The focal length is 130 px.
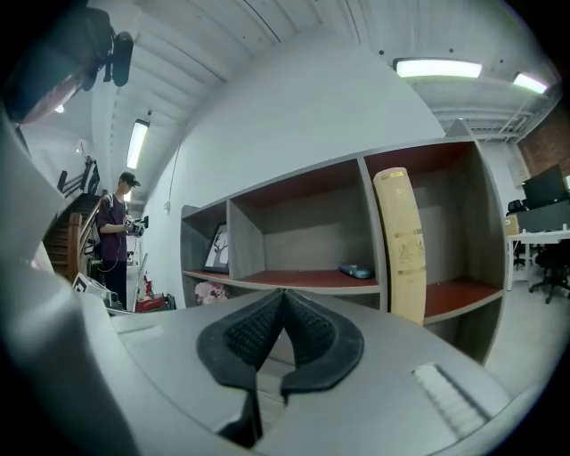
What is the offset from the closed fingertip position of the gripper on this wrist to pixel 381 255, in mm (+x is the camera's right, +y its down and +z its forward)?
(146, -5, 60)

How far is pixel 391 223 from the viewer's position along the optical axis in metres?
0.152

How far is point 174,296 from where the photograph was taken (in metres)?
0.944

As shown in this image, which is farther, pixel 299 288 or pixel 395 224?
pixel 299 288

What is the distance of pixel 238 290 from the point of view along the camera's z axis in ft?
1.474

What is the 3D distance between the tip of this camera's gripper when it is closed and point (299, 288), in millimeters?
131

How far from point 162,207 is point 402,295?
2.092 m

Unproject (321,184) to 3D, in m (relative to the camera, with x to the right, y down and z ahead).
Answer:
(0.084, -0.084, 0.294)

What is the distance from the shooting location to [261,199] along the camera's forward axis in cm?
35.3

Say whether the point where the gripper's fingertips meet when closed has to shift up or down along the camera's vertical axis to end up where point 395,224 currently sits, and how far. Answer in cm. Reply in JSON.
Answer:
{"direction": "up", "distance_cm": 4.9}

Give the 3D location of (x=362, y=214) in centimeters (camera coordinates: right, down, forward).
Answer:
(18.4, -1.8, 29.6)

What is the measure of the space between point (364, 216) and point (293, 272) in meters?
0.229

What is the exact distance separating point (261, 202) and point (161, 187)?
2081mm

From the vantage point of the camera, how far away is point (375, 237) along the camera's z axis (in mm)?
178

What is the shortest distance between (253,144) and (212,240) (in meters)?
0.442

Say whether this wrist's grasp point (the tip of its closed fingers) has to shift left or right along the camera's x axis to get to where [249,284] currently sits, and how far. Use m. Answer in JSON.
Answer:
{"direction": "left", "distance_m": 0.068}

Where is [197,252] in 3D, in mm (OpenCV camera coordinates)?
(-369, 130, 502)

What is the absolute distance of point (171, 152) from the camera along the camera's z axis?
151.2 centimetres

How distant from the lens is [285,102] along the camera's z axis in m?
0.477

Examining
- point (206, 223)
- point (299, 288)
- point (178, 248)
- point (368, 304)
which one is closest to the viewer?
point (299, 288)

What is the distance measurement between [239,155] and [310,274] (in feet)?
1.937

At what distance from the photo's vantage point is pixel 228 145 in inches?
25.63

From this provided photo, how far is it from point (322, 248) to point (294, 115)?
1.637 ft

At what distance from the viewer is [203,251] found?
0.528 meters

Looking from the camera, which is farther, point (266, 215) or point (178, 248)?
point (178, 248)

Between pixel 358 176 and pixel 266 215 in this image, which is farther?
pixel 266 215

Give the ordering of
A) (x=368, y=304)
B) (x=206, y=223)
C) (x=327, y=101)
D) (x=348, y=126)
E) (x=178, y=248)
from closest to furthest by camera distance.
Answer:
(x=368, y=304) < (x=348, y=126) < (x=327, y=101) < (x=206, y=223) < (x=178, y=248)
